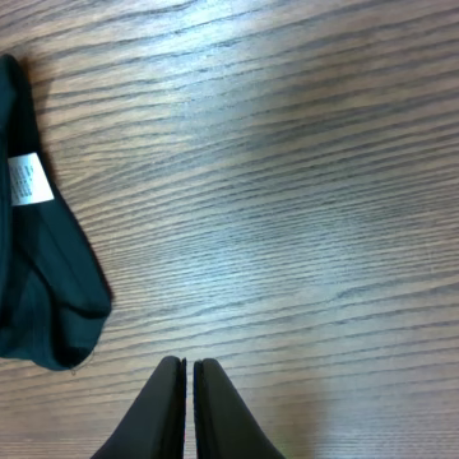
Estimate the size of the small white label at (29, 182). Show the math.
Physical span: about 2.7 cm
Endpoints: (24, 154), (33, 203)
Apparent span = sqrt((33 - 24)^2 + (203 - 154)^2) = 50 px
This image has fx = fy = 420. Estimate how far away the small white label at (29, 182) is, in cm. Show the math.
Distance = focal length * physical span / apparent span = 420 * 2.7 / 50 = 22.7 cm
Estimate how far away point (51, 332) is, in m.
0.26
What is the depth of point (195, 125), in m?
0.19
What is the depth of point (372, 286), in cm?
21.6
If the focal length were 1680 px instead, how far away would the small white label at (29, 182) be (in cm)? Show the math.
Distance = focal length * physical span / apparent span = 1680 * 2.7 / 50 = 90.7 cm
